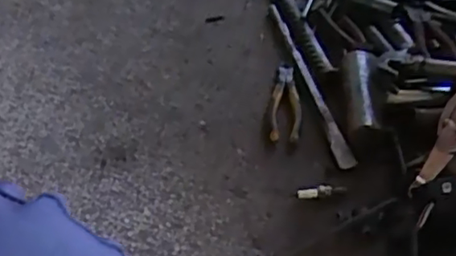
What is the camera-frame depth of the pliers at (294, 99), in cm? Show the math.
Opposite edges: (290, 66), (290, 142)
Actual size across the view ≈ 10.2 cm
Size in the image = 142 − 66 = 76 px
Focal length ≈ 640 px
Depth = focal length × actual size / size in the image = 640 × 10.2 / 76 = 85.9 cm
